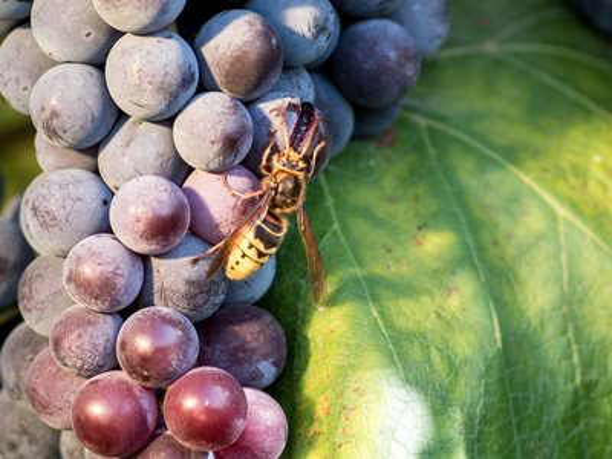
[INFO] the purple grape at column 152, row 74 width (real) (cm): 1.4
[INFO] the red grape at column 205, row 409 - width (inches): 0.5
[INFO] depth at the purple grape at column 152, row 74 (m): 0.276
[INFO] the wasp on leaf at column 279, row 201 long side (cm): 2.8
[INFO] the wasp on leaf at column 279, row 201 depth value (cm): 28.7
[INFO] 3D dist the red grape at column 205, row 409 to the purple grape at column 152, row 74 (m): 0.050
